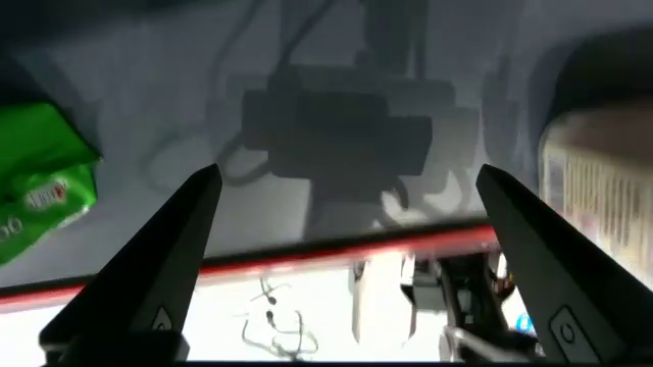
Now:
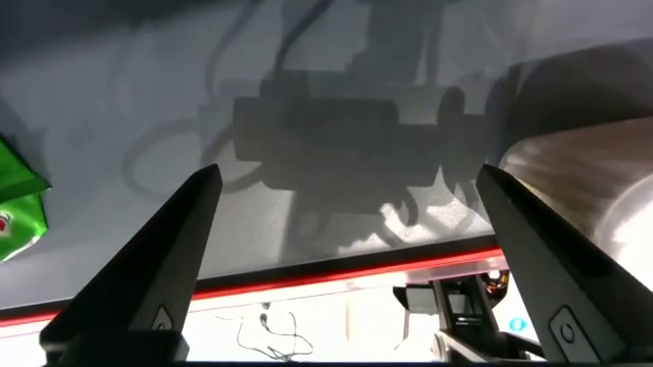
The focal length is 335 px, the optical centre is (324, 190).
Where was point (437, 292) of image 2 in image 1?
[445, 288]
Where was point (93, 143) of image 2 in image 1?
[147, 113]
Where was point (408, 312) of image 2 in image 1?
[415, 308]
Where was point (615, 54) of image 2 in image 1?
out of view
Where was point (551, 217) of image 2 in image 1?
on the gripper
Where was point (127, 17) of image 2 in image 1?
out of view
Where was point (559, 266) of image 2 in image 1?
on the gripper
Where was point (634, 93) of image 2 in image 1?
out of view
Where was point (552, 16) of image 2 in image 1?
out of view
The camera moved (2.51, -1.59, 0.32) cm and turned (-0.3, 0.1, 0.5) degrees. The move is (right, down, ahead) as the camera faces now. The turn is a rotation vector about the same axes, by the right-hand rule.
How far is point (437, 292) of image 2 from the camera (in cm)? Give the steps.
In image 1: (445, 288)
Lens distortion: small
Without the rotation = (445, 288) rotated by (0.3, -0.1, -0.5) degrees = (445, 285)
Disparity in x = 445 - 437 = 8 px, too small to triangulate
Estimated depth ≈ 90.5 cm
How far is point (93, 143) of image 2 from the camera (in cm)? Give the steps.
In image 1: (147, 113)
Lens distortion: small
Without the rotation = (147, 113) rotated by (0.3, -0.1, -0.5) degrees = (145, 113)
Disparity in x = 145 - 93 = 52 px
Pixels from centre = 145 - 324 = -179 px
Depth = (focal length * move right - pixels from centre * move ahead) / disparity = (335 * 2.51 - (-179) * 0.32) / 52 = (840.85 - (-57.28)) / 52 = 898.13 / 52 = 17.3 cm
